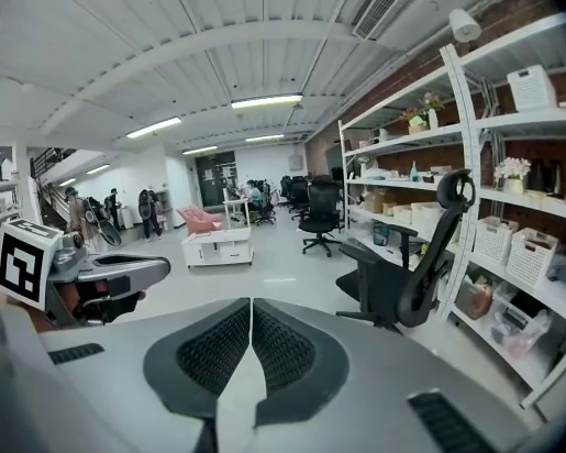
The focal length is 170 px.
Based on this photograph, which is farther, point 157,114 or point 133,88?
point 157,114

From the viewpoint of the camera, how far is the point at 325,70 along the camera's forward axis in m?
2.175

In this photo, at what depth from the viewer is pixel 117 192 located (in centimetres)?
367.1

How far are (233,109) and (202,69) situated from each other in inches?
60.24

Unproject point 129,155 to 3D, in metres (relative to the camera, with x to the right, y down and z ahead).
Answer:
(-4.892, -2.301, 3.663)

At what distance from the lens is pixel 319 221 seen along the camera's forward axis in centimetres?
259.0

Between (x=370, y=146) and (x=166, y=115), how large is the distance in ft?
12.760

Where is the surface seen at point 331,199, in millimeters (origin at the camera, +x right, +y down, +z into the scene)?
(769, -419, 2593)

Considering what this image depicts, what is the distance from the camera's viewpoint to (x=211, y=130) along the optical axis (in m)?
4.239

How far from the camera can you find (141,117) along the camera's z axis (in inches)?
86.81

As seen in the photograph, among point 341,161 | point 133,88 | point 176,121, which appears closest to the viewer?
point 133,88

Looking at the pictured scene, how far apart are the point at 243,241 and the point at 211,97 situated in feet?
9.159

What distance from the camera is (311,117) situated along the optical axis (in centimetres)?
450.7

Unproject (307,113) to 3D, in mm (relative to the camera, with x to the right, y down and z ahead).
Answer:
(787, -3192, 4195)

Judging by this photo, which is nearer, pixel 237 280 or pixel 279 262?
pixel 237 280

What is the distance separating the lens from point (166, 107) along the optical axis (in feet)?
7.387

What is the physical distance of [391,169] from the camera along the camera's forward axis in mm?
2314

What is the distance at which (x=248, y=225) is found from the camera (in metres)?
4.082

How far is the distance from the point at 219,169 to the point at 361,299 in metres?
5.423

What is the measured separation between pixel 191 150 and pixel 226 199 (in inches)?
98.93

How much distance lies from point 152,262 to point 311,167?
6.063m

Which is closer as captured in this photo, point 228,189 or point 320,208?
point 320,208

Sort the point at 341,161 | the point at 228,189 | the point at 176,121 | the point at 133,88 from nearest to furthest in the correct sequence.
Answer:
1. the point at 133,88
2. the point at 176,121
3. the point at 341,161
4. the point at 228,189
